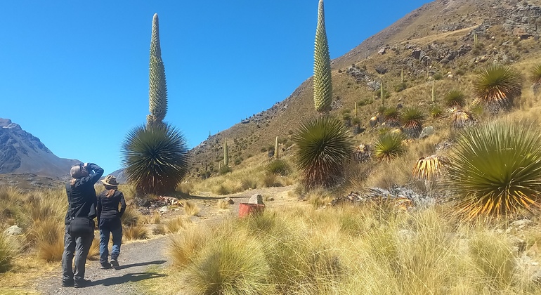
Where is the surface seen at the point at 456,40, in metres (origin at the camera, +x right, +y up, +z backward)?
(30.00, 17.30, -56.50)

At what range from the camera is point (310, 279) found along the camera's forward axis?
156 inches

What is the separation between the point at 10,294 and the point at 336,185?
33.6 ft

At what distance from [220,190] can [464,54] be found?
4755 cm

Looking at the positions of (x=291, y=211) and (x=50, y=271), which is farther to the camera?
(x=291, y=211)

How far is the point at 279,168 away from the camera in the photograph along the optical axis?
24875 millimetres

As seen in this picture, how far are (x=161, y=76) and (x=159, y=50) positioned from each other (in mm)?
1253

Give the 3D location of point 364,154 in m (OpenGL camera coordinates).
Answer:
(4.00, -0.28, -14.95)

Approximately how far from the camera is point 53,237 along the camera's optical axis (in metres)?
7.20

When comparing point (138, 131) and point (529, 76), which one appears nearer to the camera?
point (138, 131)

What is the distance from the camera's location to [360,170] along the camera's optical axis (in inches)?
507

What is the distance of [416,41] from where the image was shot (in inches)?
2621

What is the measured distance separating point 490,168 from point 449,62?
5356 cm

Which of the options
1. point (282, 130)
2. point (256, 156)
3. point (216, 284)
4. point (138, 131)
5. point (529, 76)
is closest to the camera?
point (216, 284)

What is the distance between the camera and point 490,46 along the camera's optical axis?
157ft

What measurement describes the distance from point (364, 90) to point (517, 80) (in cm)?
4338

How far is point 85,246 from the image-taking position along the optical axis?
5438 millimetres

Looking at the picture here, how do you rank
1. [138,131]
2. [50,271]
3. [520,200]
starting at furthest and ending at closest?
[138,131]
[50,271]
[520,200]

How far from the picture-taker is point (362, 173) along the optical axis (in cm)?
1245

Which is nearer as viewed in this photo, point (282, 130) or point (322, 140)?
point (322, 140)

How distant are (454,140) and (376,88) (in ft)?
158

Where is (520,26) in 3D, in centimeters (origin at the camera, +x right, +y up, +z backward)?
(3553, 1719, -4966)

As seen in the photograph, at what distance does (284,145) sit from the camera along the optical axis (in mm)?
46656
